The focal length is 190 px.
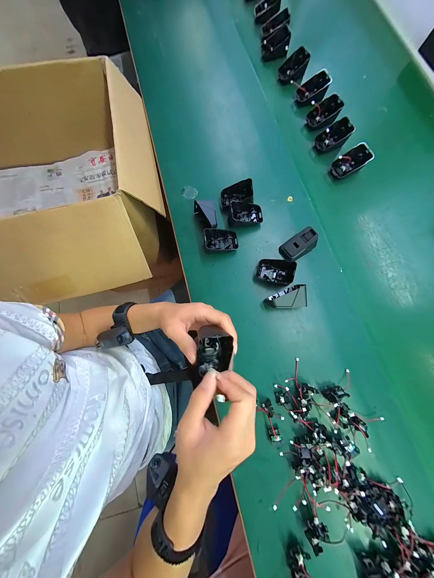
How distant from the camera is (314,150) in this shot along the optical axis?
437 mm

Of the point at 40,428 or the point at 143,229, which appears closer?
the point at 40,428

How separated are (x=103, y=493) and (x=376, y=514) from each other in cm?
37.1

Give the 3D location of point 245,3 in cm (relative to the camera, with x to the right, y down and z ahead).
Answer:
(8.0, -80.6, 52.3)

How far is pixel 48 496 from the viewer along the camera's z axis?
18.6cm

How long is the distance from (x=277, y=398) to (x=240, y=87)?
2.358 ft

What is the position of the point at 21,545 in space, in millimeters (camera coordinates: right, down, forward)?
(-166, 218, 157)

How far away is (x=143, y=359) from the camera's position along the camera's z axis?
42.7 cm

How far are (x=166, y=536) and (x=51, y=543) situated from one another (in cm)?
11.3

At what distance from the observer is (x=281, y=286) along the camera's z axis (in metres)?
0.36

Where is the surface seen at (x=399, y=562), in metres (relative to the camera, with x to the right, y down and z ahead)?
(0.254, 0.380, 0.257)

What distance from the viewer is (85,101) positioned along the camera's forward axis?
499 mm

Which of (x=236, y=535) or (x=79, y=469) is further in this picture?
(x=236, y=535)

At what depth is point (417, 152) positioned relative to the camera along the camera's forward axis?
0.66 meters

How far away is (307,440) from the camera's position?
29.3 cm

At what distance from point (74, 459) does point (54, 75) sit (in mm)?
765

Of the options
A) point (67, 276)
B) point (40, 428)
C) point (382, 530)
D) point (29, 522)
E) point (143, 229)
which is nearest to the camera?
point (29, 522)

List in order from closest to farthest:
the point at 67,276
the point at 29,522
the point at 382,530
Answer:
the point at 29,522 → the point at 382,530 → the point at 67,276

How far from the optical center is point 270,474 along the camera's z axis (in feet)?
0.98

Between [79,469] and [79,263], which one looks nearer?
[79,469]

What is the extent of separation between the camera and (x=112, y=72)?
0.40 metres

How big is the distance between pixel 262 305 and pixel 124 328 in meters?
0.26

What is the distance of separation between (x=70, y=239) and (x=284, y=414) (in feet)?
1.71
